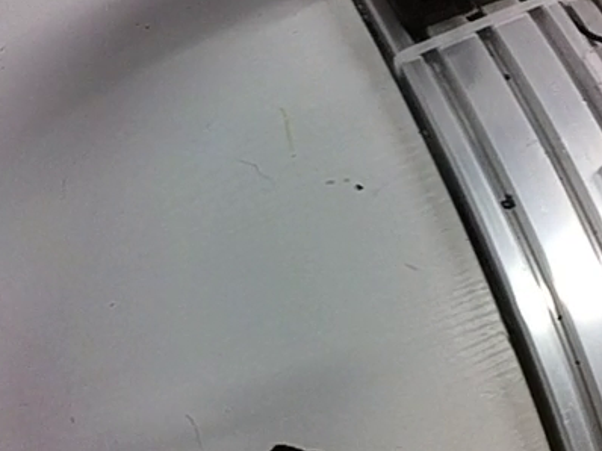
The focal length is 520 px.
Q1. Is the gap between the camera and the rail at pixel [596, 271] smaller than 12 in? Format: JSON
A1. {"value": true}

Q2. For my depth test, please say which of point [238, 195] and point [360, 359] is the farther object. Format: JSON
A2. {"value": "point [238, 195]"}

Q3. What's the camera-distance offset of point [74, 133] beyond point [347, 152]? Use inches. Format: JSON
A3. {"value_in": 1.9}

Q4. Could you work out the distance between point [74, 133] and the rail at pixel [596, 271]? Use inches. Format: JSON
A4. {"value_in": 11.3}

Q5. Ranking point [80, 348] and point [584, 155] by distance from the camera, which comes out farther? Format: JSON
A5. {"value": "point [80, 348]"}

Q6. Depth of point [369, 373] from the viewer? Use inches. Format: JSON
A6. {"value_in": 8.4}

